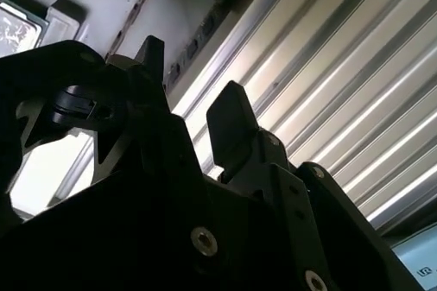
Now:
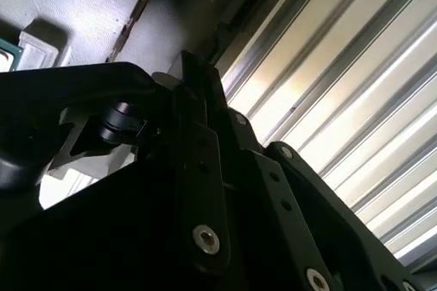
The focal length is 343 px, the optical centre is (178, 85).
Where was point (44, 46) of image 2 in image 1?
[68, 19]
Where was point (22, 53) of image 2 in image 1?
[49, 25]
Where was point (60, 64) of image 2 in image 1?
[79, 36]
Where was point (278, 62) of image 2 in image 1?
[264, 39]
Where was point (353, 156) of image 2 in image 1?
[328, 124]
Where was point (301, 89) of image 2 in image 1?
[284, 63]
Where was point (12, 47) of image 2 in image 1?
[40, 20]
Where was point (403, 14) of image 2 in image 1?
[369, 0]
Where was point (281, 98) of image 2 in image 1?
[267, 71]
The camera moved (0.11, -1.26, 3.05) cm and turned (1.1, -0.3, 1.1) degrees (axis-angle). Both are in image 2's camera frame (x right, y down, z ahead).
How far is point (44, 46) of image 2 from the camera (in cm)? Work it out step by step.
Match in image 1: (68, 19)
Lens distortion: small
Without the rotation = (68, 19) rotated by (-1.1, 0.3, -1.1) degrees = (69, 28)
Parallax in x = 69 − 44 = 25 px
Pixels from centre = 69 − 178 = -109 px
Depth = (focal length × move right − pixels from centre × move ahead) / parallax = (343 × 0.11 − (-109) × 3.05) / 25 = (37.73 − (-332.45)) / 25 = 370.18 / 25 = 14.8 cm
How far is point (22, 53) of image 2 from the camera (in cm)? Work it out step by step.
Match in image 1: (49, 25)
Lens distortion: small
Without the rotation = (49, 25) rotated by (-1.1, 0.3, -1.1) degrees = (50, 34)
Parallax in x = 50 − 22 = 28 px
Pixels from centre = 50 − 178 = -128 px
Depth = (focal length × move right − pixels from centre × move ahead) / parallax = (343 × 0.11 − (-128) × 3.05) / 28 = (37.73 − (-390.4)) / 28 = 428.13 / 28 = 15.3 cm
